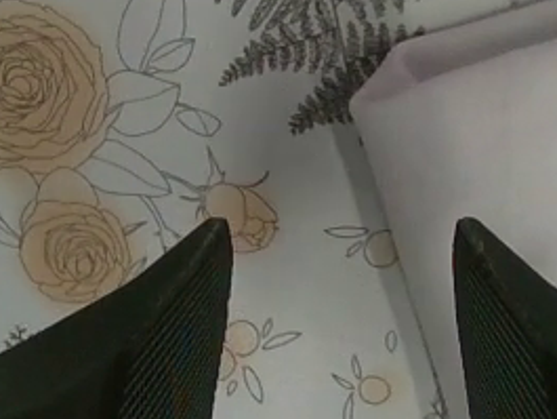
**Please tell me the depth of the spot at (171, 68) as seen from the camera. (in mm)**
approximately 185mm

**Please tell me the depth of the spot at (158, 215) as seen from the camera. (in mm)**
approximately 198mm

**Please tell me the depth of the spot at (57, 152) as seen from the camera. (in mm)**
approximately 193mm

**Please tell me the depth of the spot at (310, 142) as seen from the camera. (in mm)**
approximately 190mm

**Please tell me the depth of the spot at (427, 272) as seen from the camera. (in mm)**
approximately 187mm

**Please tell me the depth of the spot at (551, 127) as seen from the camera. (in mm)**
approximately 162mm

